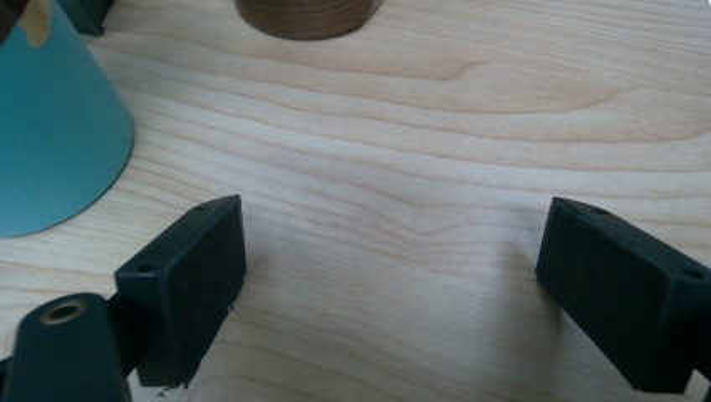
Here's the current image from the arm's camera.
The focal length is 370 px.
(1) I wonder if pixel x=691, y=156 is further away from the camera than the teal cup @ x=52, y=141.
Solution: yes
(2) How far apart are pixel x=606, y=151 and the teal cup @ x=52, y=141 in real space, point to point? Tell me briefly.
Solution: The actual distance between pixel x=606, y=151 and the teal cup @ x=52, y=141 is close to 16.3 cm.
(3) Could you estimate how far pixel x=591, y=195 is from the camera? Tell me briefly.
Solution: The distance from the camera to pixel x=591, y=195 is 11.2 cm.
